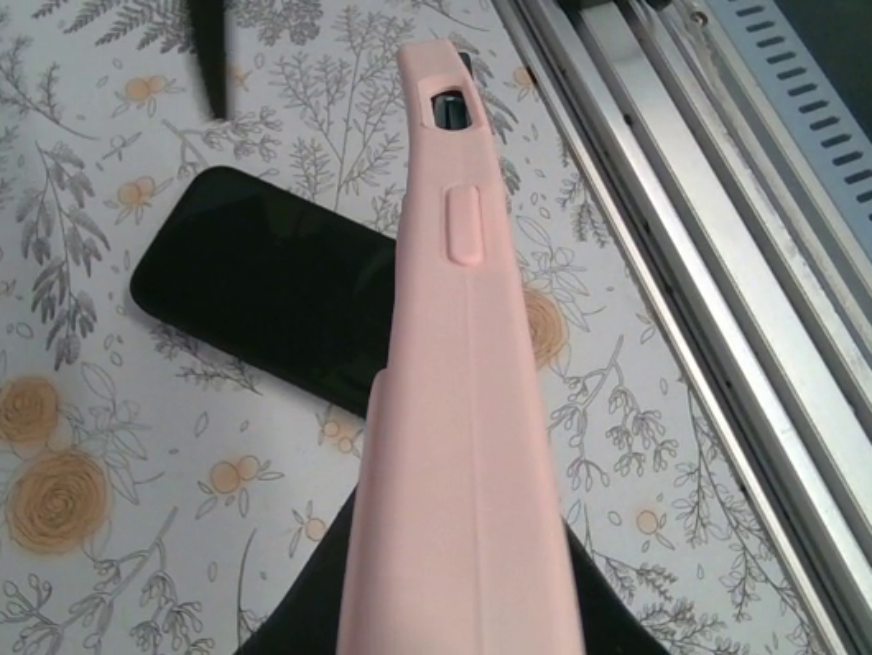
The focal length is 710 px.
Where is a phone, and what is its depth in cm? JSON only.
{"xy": [265, 275], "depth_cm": 31.1}
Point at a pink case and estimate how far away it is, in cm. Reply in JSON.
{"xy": [459, 573], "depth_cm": 5.3}
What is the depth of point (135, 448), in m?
0.290
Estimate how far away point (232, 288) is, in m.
0.308
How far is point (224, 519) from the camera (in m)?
0.283
